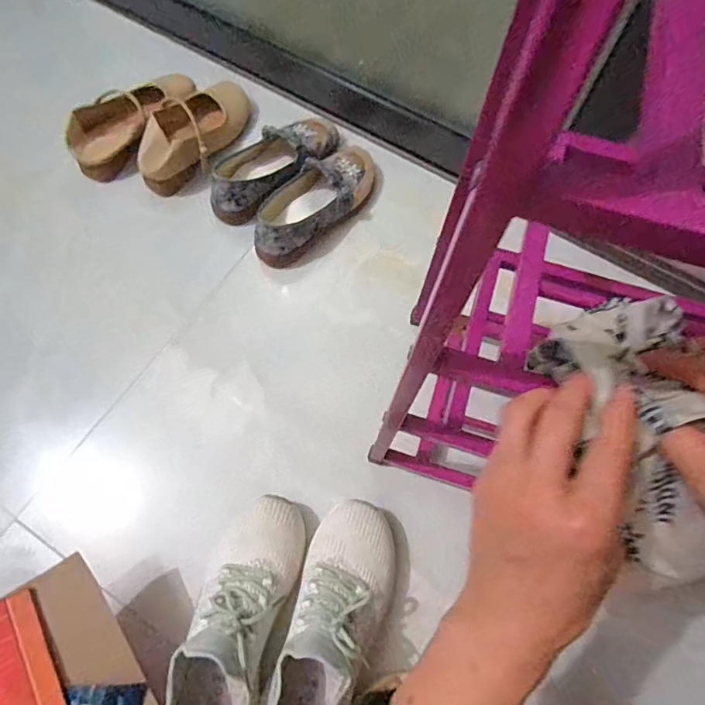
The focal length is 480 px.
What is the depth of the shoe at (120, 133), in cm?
77.5
